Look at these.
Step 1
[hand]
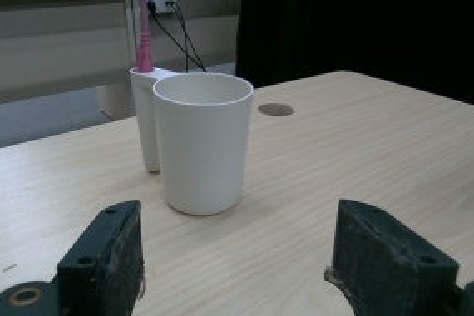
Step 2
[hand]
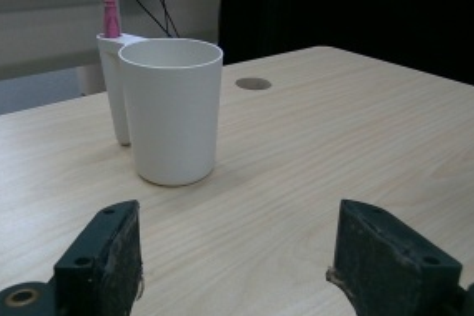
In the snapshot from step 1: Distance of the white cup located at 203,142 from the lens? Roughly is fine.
253 mm
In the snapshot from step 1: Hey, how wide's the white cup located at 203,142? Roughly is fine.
67 mm
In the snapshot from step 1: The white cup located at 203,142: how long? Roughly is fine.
117 mm
